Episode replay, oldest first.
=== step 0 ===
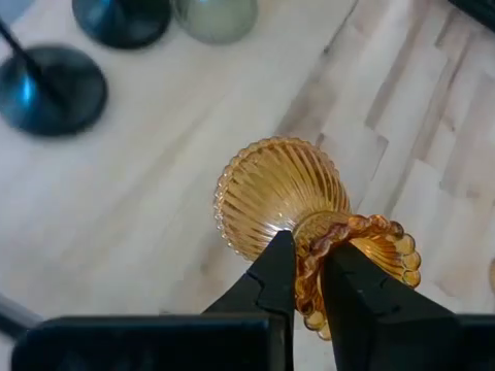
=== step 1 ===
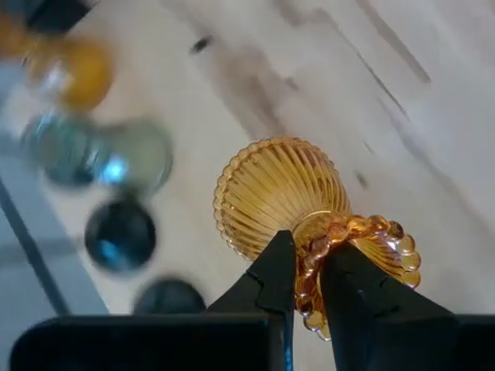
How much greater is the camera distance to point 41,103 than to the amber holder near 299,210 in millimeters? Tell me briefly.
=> I'd say 221 mm.
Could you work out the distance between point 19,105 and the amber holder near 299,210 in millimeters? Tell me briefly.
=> 350 mm or so.
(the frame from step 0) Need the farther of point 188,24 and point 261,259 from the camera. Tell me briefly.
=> It would be point 188,24.
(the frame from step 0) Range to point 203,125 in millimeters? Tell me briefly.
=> About 252 mm from the camera.
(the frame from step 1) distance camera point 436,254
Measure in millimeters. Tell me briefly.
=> Approximately 349 mm.
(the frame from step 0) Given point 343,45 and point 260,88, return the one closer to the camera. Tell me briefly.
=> It looks like point 260,88 is nearer.
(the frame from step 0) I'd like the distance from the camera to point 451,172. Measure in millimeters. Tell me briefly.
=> Around 438 mm.
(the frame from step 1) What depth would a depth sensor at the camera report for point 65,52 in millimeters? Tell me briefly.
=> Maybe 290 mm.
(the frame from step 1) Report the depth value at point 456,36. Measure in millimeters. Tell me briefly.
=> Around 349 mm.
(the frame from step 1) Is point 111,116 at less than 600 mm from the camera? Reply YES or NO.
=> YES
